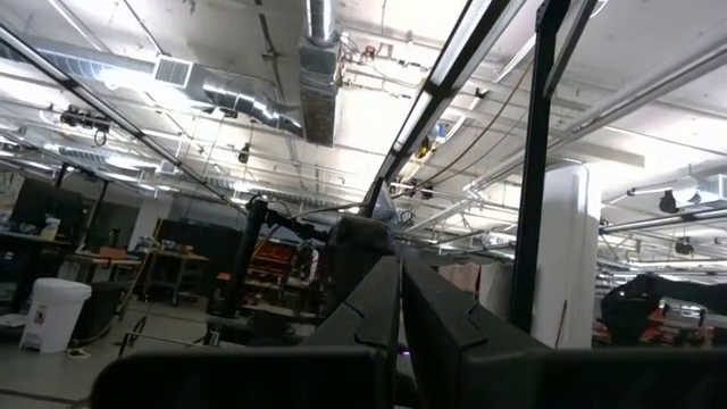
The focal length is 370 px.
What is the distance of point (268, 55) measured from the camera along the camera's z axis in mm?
3179

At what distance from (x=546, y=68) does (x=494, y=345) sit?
2.933 feet

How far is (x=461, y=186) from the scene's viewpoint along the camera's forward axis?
493.5 cm

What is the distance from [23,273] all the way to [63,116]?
206.5cm

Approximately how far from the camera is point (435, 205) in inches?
204.90

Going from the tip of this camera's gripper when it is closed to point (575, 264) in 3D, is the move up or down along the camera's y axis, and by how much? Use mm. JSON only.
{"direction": "down", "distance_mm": 531}

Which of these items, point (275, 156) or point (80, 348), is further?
point (275, 156)

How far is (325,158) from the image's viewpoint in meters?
4.918

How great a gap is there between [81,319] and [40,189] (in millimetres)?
1342

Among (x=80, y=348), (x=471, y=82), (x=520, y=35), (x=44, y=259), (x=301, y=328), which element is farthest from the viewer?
(x=44, y=259)

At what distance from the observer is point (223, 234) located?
5070 mm

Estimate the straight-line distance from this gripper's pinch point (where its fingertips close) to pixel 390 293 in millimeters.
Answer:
30

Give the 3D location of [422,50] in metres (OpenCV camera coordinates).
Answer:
(0.418, -1.185, 2.768)

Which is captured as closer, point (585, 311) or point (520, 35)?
point (520, 35)

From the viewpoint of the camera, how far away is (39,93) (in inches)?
168.91

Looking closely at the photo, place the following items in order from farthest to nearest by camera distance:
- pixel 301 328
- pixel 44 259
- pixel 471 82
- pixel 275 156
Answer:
pixel 275 156 → pixel 44 259 → pixel 471 82 → pixel 301 328

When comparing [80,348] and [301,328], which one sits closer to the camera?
[301,328]

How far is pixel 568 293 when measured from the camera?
3.559 meters

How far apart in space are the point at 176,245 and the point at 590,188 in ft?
16.330

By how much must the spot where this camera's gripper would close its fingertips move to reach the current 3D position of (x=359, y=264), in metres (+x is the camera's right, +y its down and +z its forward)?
(-0.017, 0.039, 0.270)

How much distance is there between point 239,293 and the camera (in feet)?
3.947

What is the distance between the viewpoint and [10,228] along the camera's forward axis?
3356 millimetres

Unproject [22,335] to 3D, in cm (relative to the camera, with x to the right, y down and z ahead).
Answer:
(-308.5, 114.6, 326.8)

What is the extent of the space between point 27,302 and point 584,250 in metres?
5.481

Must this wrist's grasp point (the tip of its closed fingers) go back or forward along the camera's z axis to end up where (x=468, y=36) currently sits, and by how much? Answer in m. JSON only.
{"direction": "forward", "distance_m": 1.557}

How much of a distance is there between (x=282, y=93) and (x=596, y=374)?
3978 millimetres

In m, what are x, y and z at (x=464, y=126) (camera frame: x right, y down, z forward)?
(0.959, -0.798, 3.621)
